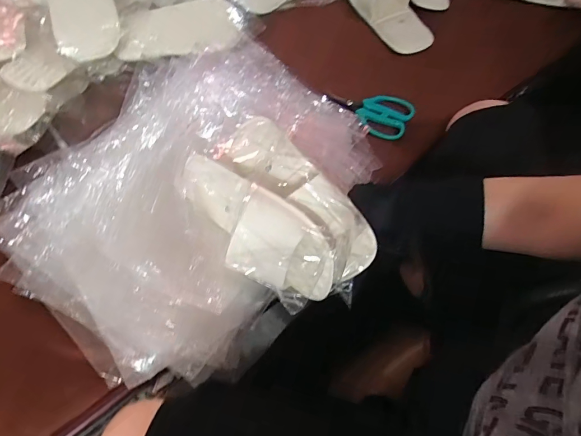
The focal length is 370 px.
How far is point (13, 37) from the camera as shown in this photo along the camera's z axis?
0.560 meters

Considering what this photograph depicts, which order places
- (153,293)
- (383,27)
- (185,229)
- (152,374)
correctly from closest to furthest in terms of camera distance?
(152,374) → (153,293) → (185,229) → (383,27)

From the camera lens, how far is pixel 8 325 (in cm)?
46.0

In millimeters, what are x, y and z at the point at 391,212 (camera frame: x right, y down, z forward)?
(128, -8, 476)

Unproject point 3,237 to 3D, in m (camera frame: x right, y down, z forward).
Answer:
(-0.366, 0.025, 0.466)

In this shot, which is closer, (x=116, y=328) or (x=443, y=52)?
(x=116, y=328)

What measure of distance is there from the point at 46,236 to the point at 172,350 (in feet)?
0.744

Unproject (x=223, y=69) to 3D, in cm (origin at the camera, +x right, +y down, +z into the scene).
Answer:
(-10.1, -22.4, 55.7)

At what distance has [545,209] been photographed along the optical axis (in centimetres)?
39.3

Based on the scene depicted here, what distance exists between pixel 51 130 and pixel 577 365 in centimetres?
73.3

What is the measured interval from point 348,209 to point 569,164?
0.600 metres

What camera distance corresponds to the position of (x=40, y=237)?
1.559 ft

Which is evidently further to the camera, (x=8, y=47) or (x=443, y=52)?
(x=443, y=52)

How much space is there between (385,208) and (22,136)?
516 millimetres

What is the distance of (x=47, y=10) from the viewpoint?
591 mm

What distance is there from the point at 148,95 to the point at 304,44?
33.0 centimetres

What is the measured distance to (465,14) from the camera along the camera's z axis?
72.1cm

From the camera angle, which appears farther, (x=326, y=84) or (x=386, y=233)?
(x=326, y=84)

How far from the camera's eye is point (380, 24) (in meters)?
0.705

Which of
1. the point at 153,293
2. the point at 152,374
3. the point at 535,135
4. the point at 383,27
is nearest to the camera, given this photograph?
the point at 152,374

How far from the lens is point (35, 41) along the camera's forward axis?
572mm

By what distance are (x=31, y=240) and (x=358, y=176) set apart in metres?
0.453

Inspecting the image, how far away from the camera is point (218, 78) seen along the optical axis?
1.827 feet
